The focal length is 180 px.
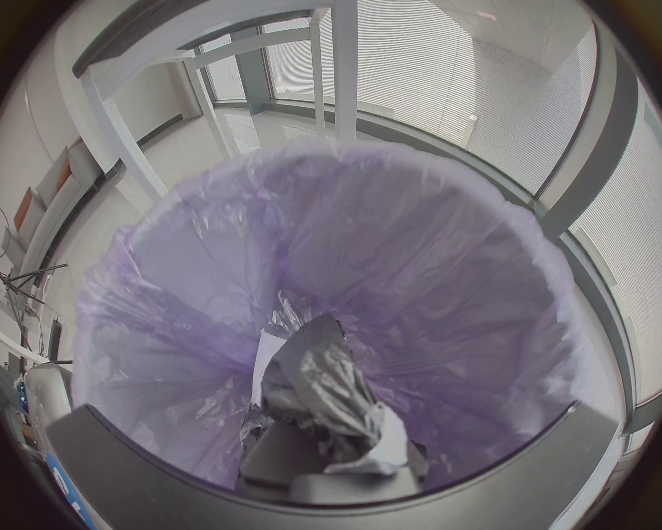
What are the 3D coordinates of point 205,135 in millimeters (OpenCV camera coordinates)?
(-761, -791, 802)

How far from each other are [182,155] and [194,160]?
0.223 meters

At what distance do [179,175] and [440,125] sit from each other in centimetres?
100.8

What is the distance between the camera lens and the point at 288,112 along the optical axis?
0.752m

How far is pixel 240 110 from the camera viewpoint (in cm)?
98.9

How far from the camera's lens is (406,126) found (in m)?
0.490

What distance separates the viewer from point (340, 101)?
16.8 cm

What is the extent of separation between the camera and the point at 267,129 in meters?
0.682

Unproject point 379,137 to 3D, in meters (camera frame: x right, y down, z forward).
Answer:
(0.173, -0.448, 0.535)

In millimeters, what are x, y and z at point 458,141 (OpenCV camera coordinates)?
(394, -381, 405)

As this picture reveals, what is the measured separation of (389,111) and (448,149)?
0.870 feet

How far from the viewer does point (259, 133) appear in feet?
2.198

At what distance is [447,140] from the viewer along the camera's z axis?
1.409 ft

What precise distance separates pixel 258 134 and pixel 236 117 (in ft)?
1.863

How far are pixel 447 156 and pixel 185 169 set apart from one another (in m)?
0.991

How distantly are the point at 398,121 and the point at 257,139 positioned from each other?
0.566 m

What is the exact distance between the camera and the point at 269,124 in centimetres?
71.8

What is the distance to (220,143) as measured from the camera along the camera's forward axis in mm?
467
